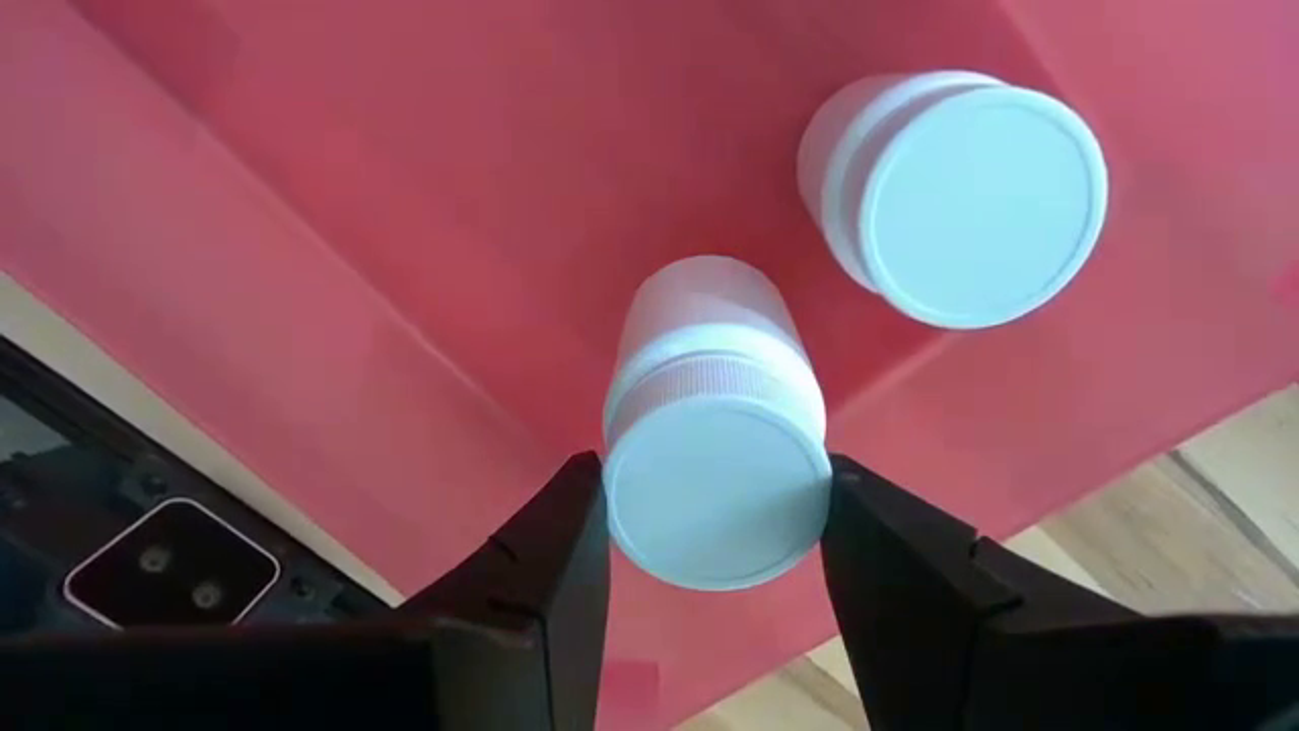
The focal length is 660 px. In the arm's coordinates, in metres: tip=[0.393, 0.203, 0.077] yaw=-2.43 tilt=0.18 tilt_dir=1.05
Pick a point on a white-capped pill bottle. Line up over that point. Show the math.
White-capped pill bottle: pixel (711, 435)
Spot straight below the gripper: (723, 475)
Error right in the picture: about -0.001 m
Error up in the picture: about 0.013 m
Picture right, in the arm's axes = (cos(yaw), sin(yaw)) = (cos(-2.43), sin(-2.43)) = (-0.757, -0.653)
Picture up, in the arm's axes = (-sin(yaw), cos(yaw)) = (0.653, -0.757)
Move = error right * picture right + error up * picture up = -0.001 * (-0.757, -0.653) + 0.013 * (0.653, -0.757) = (0.009, -0.009) m
Target = tip + move = (0.393, 0.203) + (0.009, -0.009) = (0.402, 0.194) m
Length of the move = sqrt(0.009^2 + (-0.009)^2) = 0.013 m
Lined up already (within 0.02 m)? 0.013 < 0.02, so yes
